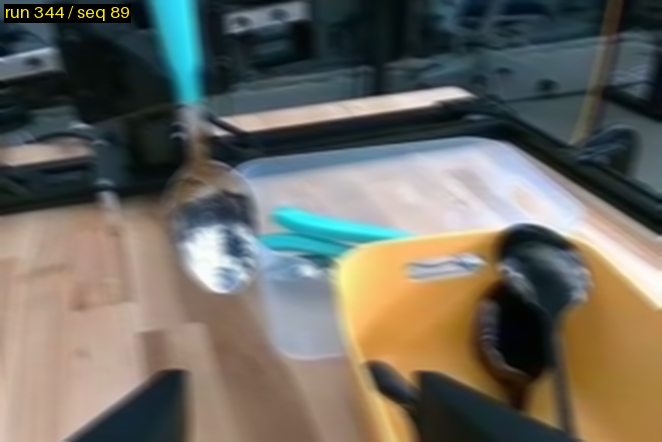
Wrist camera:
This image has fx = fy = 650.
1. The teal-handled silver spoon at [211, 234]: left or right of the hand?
left
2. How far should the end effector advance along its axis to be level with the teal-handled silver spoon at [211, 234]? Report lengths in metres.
approximately 0.157 m
